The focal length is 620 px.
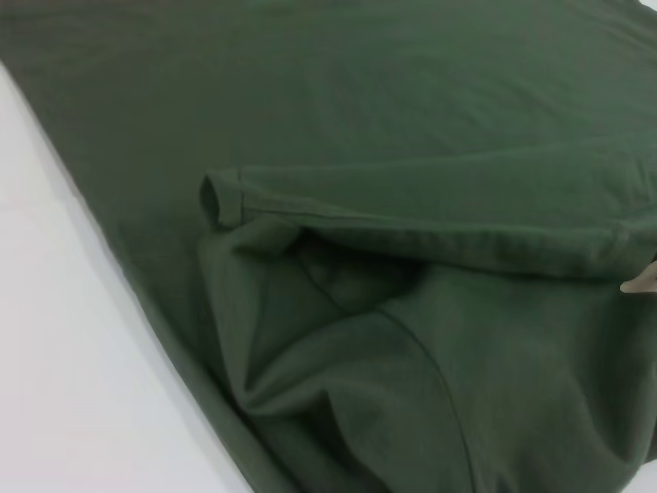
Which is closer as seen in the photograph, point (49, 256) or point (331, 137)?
point (49, 256)

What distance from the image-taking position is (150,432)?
20.7 cm

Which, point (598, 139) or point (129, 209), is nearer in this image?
point (129, 209)

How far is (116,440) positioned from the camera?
20.4cm

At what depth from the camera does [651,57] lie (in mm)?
472

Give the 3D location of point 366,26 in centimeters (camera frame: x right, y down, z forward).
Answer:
(3.1, -15.5, 43.6)

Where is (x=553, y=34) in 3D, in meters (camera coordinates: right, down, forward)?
(0.174, -0.162, 0.474)

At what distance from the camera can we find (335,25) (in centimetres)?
43.0

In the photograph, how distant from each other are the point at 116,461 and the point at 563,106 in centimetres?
33.6

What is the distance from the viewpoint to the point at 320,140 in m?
0.335

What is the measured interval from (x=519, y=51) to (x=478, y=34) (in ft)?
0.106

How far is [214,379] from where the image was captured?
0.224 meters

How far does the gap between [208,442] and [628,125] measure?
328 mm

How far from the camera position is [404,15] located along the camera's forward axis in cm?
45.7

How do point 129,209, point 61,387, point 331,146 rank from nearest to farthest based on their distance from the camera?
point 61,387 → point 129,209 → point 331,146

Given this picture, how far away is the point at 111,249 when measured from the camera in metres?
0.260

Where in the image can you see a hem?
(431, 231)

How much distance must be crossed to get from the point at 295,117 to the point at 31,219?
147mm
